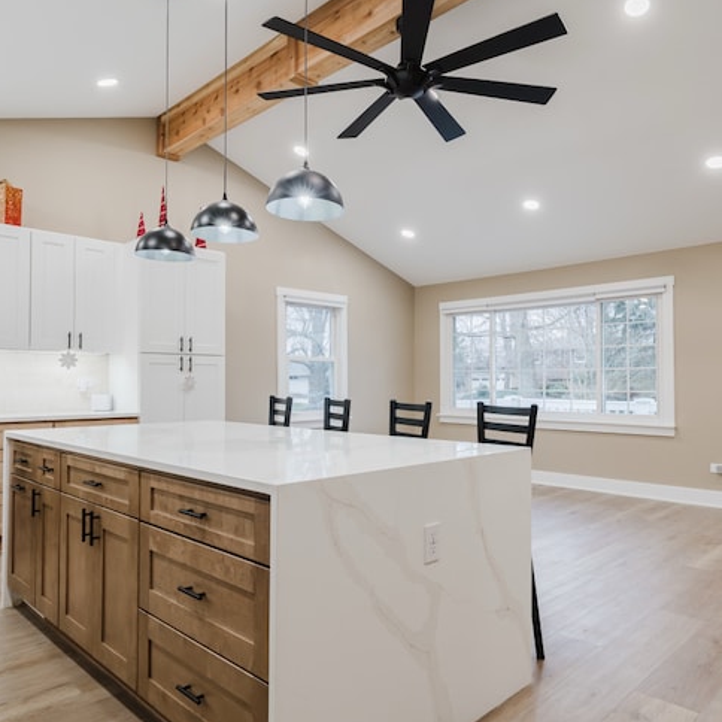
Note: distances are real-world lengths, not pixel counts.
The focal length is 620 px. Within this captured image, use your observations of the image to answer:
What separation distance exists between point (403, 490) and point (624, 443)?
498 cm

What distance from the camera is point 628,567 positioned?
12.2ft

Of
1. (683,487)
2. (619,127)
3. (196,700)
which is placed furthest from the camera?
(683,487)

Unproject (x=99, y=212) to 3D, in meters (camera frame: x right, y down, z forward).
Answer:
(-2.18, -1.24, 5.32)

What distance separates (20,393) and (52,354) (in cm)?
38

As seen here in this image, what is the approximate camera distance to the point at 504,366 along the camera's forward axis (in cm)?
730

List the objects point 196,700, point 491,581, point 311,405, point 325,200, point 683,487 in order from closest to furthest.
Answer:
point 196,700
point 491,581
point 325,200
point 683,487
point 311,405

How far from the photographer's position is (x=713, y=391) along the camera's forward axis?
18.2ft

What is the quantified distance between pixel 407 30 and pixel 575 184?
123 inches

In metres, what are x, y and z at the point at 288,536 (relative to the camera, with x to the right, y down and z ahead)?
(-0.17, 0.42, 1.51)

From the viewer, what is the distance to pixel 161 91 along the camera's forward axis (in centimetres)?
499

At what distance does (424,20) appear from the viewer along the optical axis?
253cm

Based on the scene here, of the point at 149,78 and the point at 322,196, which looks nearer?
the point at 322,196

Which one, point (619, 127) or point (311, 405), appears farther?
point (311, 405)

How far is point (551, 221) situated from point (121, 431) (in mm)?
4410

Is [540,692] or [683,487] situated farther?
[683,487]

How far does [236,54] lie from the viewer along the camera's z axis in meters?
4.47

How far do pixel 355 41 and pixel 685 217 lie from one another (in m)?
3.32

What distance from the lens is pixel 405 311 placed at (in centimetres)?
801

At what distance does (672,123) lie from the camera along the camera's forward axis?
4285mm

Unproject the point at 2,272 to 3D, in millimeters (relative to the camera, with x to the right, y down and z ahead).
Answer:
(-2519, -623, 4519)

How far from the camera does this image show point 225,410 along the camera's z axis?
6161 mm

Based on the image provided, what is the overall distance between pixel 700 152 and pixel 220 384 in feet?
13.8
